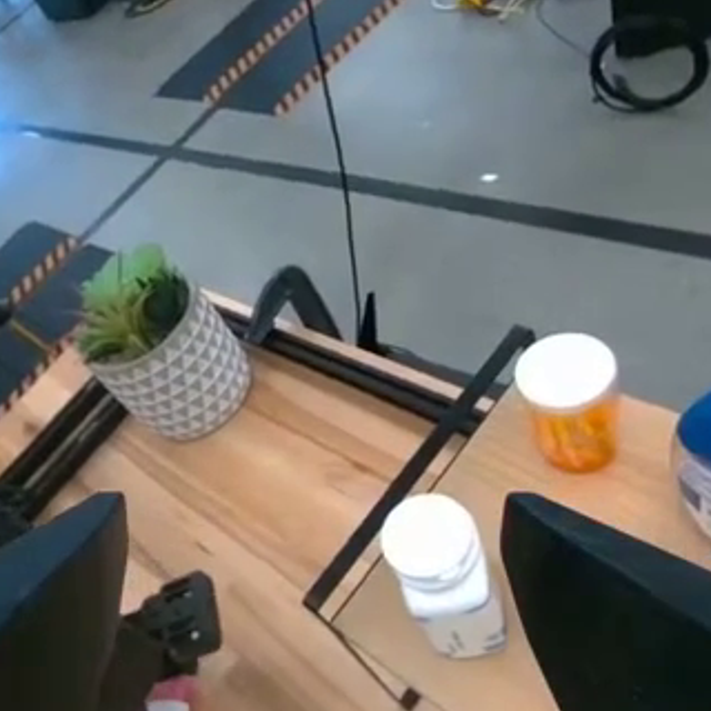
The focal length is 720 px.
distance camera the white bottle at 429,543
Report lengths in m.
0.306
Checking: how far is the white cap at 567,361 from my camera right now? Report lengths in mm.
352
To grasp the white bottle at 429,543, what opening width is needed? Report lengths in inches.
1.6
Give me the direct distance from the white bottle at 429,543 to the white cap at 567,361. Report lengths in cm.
12.2
